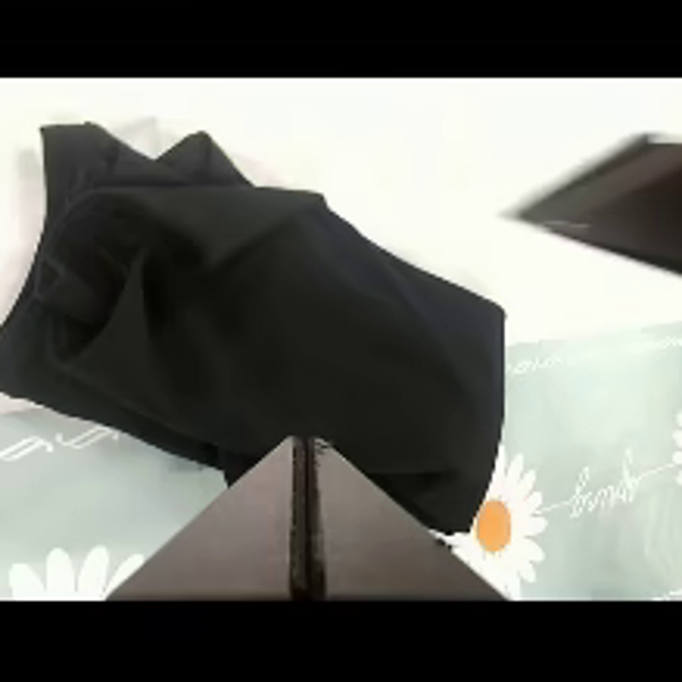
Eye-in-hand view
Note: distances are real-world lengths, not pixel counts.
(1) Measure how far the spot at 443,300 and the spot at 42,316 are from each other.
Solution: 269 mm
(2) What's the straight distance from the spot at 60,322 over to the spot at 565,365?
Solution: 412 mm
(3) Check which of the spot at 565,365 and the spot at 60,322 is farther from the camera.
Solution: The spot at 565,365
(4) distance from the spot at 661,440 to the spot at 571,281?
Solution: 184 mm
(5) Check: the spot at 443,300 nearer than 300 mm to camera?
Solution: No
